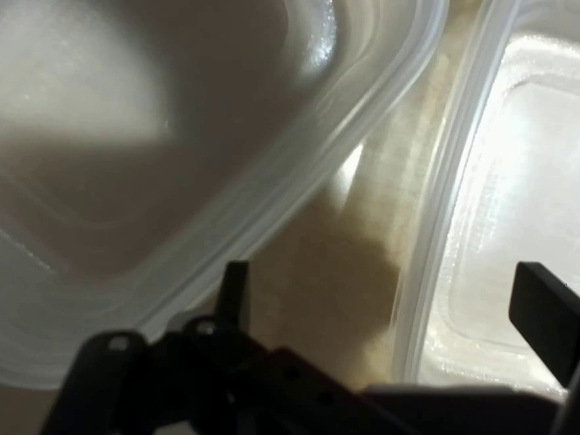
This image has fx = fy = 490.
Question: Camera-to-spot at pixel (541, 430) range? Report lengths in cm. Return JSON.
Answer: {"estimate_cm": 8.5}

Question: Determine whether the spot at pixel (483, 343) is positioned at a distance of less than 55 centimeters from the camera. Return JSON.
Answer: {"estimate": true}

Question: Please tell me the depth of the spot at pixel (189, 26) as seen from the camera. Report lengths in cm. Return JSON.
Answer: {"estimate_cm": 21.3}

